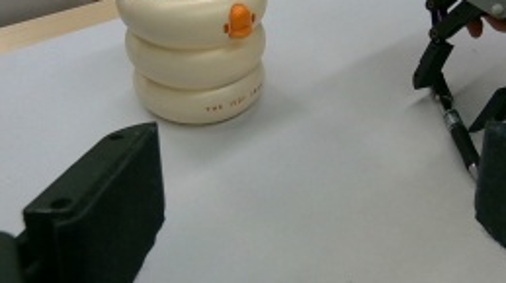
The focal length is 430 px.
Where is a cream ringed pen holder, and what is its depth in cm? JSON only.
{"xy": [190, 0], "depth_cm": 26.1}
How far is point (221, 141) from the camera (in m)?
0.309
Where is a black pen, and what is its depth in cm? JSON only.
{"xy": [440, 92], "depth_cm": 35.8}
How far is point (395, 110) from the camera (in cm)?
35.1
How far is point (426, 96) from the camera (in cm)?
36.9
